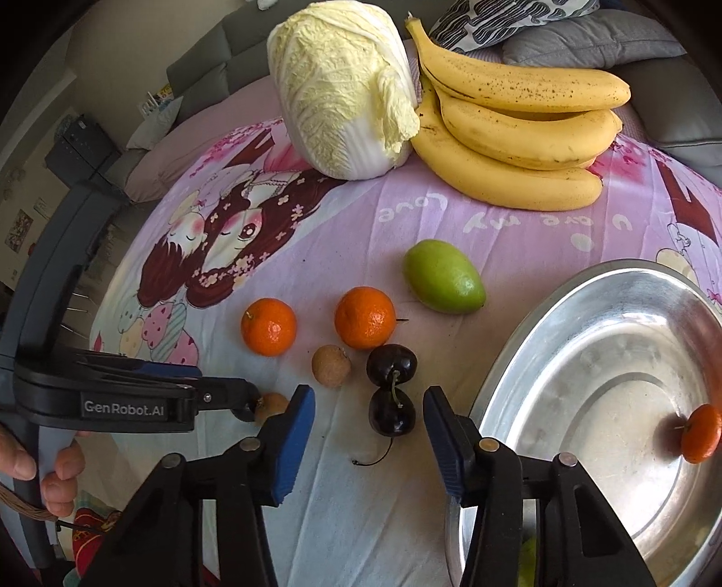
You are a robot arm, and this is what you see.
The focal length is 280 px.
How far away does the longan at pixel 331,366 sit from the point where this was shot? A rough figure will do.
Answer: The depth is 6 inches.
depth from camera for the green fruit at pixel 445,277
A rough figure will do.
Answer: I'd estimate 6 inches.
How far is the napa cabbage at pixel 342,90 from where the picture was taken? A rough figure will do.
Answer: Somewhere near 5 inches.
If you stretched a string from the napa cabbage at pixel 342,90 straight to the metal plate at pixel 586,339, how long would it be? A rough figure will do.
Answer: About 9 inches apart.
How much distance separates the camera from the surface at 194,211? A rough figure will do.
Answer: 12 inches from the camera.
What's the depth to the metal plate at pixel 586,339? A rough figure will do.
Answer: That's 5 inches.
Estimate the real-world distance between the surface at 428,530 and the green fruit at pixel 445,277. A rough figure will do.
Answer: I'd say 6 inches.
